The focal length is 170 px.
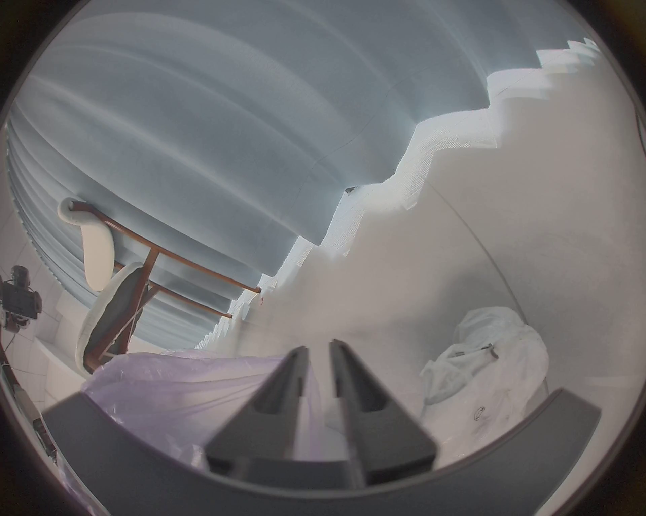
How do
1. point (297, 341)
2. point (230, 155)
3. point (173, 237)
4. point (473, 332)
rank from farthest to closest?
point (173, 237), point (297, 341), point (230, 155), point (473, 332)

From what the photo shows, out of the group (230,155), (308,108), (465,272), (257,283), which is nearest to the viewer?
(465,272)

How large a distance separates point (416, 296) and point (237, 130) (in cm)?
35.6

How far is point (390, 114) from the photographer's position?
211mm

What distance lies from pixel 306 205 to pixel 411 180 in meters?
0.187

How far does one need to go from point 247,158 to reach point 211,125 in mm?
87

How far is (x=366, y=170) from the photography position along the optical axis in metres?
0.253

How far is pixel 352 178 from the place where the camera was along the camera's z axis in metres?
0.299

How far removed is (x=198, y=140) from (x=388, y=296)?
1.176 feet

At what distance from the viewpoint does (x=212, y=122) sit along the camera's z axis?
209 mm

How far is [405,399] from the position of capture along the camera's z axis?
126mm

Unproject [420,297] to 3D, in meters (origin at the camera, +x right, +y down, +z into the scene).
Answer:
(0.104, 0.040, 0.166)

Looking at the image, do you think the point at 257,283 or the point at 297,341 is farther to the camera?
the point at 257,283

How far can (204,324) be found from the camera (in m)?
0.863

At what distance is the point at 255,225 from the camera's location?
414 mm

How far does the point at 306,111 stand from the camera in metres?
0.185

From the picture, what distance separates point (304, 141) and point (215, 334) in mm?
1166

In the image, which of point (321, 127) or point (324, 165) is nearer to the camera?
point (321, 127)

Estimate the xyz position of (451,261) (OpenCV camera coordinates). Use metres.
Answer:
(0.133, 0.002, 0.155)

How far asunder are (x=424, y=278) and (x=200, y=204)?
45.5cm

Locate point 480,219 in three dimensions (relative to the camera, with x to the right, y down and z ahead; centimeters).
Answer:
(17.0, -4.3, 14.3)

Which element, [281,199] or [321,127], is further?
[281,199]

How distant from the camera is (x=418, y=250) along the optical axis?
0.192 meters
